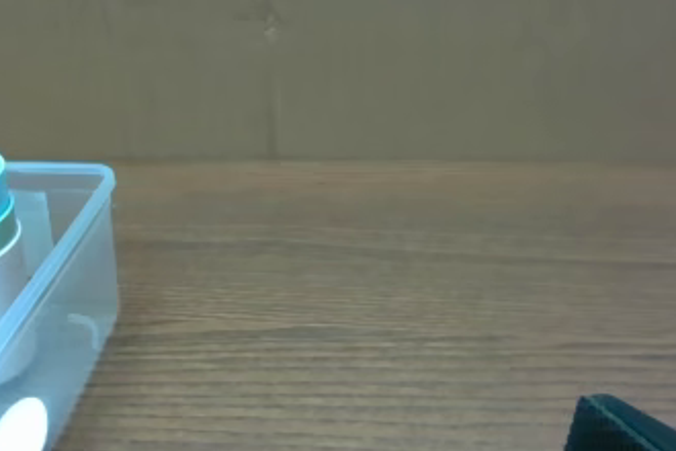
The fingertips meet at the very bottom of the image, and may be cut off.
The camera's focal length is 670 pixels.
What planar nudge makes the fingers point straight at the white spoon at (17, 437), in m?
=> left 0.109 m / down 0.168 m
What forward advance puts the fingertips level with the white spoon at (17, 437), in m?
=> 0.167 m
